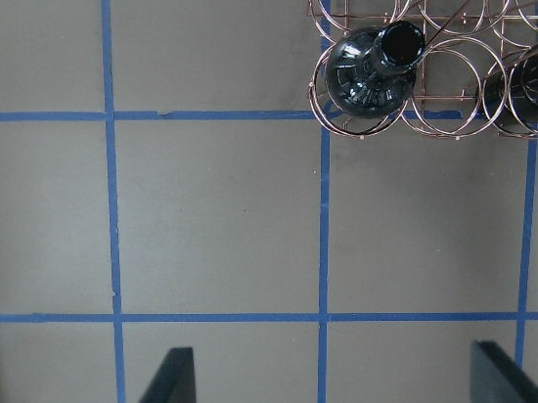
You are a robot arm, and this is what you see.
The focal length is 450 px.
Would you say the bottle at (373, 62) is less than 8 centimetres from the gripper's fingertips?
nope
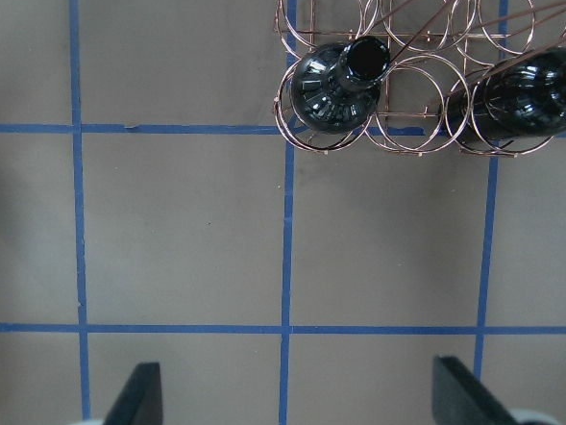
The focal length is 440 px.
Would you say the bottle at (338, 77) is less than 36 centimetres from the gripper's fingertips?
yep
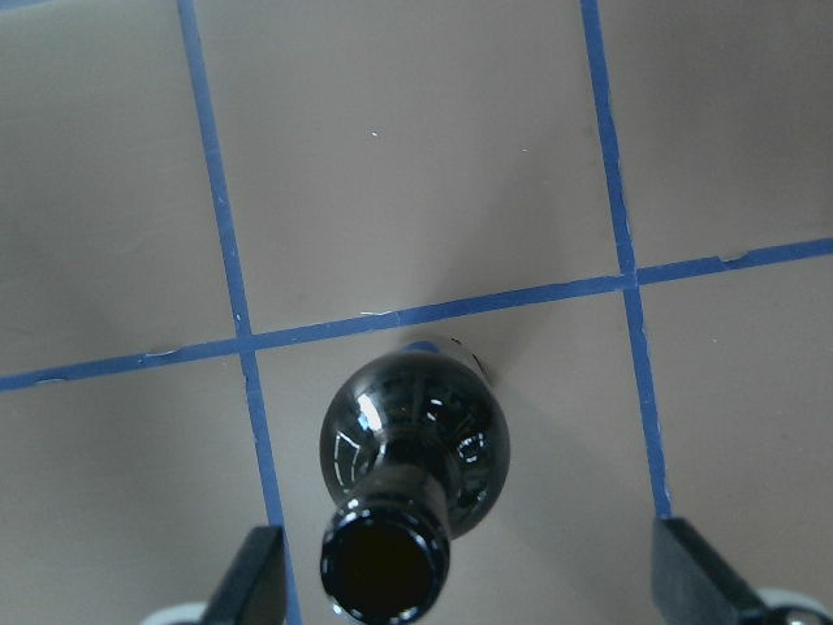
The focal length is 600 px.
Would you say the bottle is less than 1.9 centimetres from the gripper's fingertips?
nope
